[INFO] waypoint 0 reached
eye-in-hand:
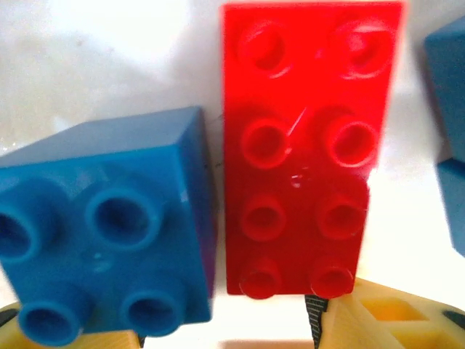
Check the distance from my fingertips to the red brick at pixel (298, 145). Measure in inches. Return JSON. {"value_in": 2.2}
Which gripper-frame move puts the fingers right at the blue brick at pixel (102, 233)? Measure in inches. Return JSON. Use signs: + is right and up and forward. {"right_in": -0.7, "up_in": 1.9, "forward_in": -1.5}
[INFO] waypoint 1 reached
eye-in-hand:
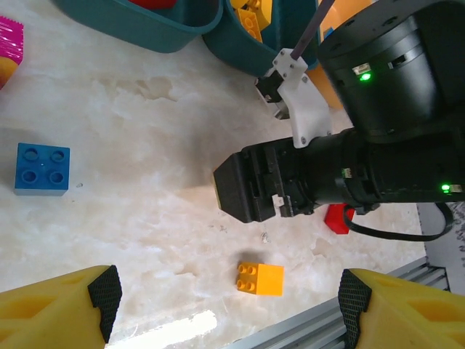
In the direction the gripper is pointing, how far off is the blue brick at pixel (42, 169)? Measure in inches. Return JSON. {"value_in": 4.3}
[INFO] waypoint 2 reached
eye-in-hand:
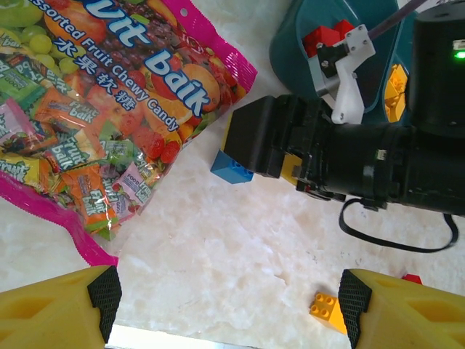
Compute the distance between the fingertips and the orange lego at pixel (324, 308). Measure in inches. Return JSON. {"value_in": 12.7}
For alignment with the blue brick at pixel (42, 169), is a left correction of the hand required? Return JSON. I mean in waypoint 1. {"value": true}
